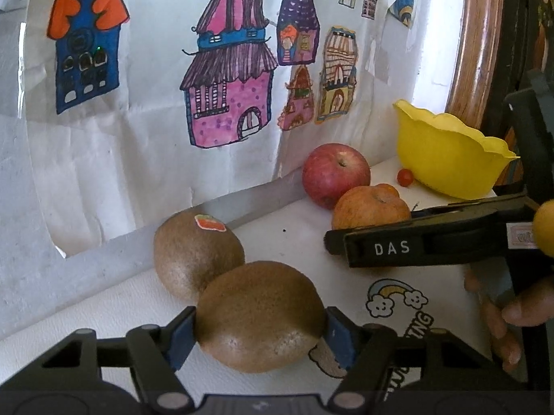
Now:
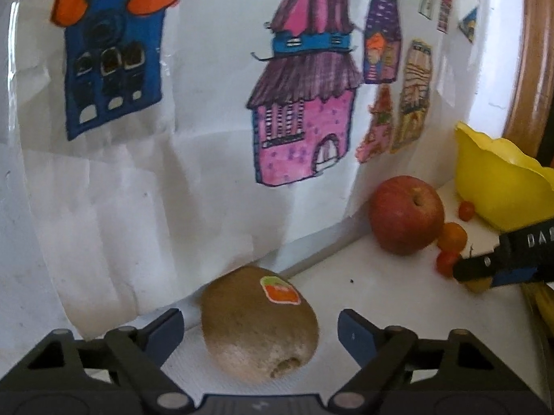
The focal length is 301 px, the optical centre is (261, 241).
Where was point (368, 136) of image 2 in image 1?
[287, 107]
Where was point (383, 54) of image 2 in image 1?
[296, 41]
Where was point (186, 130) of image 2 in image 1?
[136, 107]
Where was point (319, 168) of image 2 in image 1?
[244, 134]
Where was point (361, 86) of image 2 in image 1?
[277, 68]
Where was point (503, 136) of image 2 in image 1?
[447, 111]
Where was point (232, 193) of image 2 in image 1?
[172, 152]
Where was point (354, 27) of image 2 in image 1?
[269, 22]
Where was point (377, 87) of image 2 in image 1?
[292, 67]
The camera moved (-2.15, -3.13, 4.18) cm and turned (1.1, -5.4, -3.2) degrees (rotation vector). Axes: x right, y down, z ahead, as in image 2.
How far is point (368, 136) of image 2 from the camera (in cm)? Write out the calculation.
Same point in image 1: (287, 107)
Lens distortion: too large to triangulate
Depth by eye ≈ 18.0 cm
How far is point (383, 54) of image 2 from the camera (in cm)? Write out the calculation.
Same point in image 1: (296, 41)
Lens distortion: too large to triangulate
Depth by eye ≈ 15.2 cm
